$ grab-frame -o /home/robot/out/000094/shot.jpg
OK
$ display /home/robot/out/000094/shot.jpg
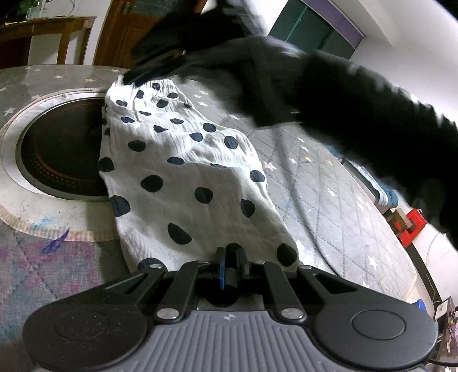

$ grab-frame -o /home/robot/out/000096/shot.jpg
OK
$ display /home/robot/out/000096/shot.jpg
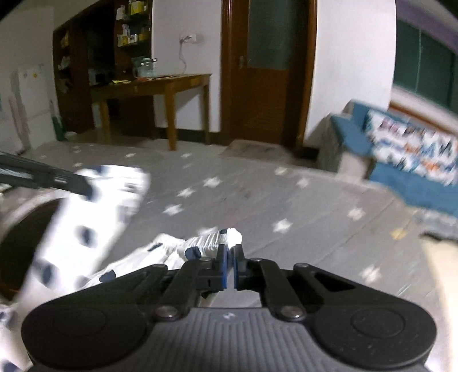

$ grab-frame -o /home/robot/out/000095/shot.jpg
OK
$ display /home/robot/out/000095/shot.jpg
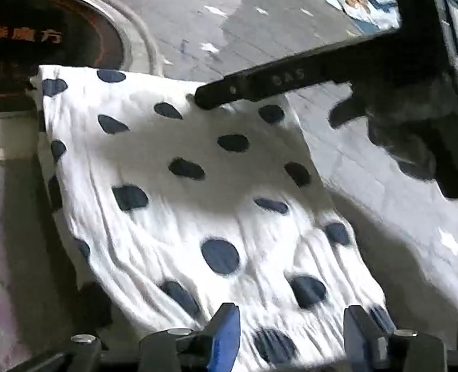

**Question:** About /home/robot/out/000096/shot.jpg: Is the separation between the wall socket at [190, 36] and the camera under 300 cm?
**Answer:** yes

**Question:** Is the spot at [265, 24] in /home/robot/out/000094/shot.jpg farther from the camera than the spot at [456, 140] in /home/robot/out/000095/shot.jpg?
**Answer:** yes

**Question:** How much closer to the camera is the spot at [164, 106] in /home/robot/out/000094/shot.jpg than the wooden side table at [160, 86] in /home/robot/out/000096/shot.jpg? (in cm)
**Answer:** 95.6 cm

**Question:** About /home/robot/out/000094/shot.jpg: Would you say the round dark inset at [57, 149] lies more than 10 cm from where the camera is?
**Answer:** yes

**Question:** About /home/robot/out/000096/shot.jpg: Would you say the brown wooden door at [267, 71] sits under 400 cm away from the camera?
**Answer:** yes

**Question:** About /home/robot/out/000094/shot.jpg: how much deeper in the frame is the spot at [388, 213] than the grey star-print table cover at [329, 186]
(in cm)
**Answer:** 177.5 cm

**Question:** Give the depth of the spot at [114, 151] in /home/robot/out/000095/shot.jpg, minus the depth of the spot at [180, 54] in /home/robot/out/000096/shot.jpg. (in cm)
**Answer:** -153.8 cm

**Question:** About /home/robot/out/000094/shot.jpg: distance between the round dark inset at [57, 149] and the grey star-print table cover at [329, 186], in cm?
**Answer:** 45.6 cm

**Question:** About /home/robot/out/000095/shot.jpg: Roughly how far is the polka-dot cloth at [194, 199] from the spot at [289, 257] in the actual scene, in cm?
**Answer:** 5.9 cm

